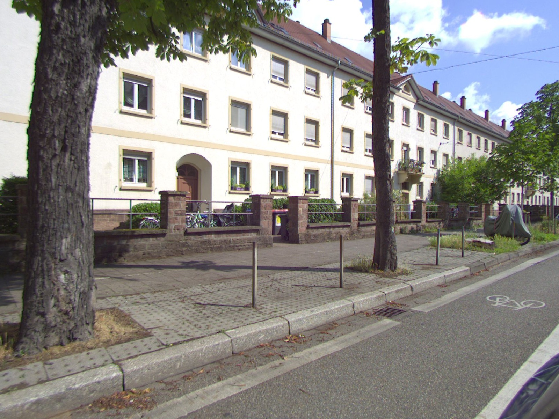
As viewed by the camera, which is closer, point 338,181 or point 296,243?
point 296,243

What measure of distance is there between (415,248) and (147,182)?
10.7 meters

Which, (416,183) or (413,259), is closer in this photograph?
(413,259)

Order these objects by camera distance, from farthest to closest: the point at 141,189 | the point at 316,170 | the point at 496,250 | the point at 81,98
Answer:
the point at 316,170 → the point at 141,189 → the point at 496,250 → the point at 81,98

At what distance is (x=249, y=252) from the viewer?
957 cm

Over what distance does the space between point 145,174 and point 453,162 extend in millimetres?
28834

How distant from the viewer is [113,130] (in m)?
13.3

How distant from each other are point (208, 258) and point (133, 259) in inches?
68.4

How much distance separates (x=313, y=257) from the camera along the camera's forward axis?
357 inches

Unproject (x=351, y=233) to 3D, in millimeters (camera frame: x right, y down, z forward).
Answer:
(2837, 896, 13831)

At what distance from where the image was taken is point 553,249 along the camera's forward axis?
13.3 metres

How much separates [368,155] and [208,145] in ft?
43.8

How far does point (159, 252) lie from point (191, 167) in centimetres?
951

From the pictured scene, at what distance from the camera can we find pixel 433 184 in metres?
33.1

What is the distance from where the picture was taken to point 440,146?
33.7 m

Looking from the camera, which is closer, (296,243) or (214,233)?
(214,233)

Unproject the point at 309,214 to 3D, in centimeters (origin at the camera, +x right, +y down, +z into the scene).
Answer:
(111, 18, 1305)

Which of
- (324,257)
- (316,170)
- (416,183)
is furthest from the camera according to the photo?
(416,183)

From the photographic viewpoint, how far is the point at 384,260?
753cm

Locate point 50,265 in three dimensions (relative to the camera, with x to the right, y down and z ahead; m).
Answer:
(-4.65, 1.10, 6.82)

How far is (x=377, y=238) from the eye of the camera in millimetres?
7691

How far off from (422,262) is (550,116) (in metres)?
17.4

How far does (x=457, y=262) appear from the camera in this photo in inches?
359
